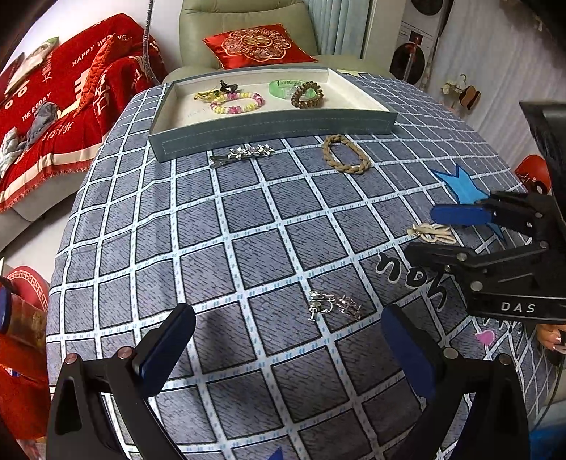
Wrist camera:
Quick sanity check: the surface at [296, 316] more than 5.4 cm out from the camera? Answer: Yes.
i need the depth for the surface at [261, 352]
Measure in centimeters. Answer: It's roughly 11.1 cm from the lens.
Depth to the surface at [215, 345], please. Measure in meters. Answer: The camera is 0.112 m from the surface at [215, 345].
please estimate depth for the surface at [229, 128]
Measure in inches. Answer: Depth: 7.9 in.
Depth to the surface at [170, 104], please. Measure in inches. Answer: Its depth is about 10.5 in.
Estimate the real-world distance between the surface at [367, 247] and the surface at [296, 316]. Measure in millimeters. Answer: That's roughly 72 mm.
